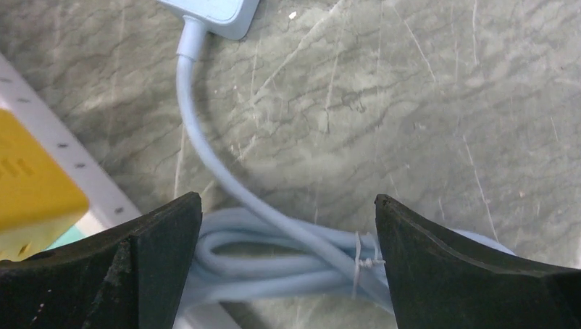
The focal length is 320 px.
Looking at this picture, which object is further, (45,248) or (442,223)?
(442,223)

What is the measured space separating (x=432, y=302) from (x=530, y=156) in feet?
0.40

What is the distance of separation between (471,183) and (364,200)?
2.25 inches

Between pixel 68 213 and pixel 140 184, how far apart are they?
0.05 m

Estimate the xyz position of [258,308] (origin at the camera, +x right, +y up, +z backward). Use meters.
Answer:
(-0.017, -0.078, -0.170)

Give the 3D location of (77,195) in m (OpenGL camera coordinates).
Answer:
(-0.089, -0.013, -0.132)

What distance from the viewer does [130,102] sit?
16.9 centimetres

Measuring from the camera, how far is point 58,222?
12.3cm

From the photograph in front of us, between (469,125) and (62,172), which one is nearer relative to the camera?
(62,172)

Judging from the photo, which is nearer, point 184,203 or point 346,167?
point 184,203

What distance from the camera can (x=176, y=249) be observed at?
0.398ft

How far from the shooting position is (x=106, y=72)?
0.17 meters

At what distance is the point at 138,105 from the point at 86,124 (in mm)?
31

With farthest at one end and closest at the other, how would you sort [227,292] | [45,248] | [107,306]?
[227,292] > [45,248] > [107,306]

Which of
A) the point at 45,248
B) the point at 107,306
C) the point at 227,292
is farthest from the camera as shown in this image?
the point at 227,292

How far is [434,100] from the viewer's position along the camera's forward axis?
16.1 cm

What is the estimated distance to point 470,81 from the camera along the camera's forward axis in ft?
0.53

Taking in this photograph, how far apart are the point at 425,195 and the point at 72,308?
0.15 meters

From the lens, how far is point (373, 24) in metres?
0.16

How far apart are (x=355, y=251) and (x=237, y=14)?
126 millimetres

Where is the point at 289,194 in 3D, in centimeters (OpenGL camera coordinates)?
(0.0, -1.6, -16.7)

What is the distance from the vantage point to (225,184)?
0.533 feet

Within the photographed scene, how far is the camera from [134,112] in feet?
0.56
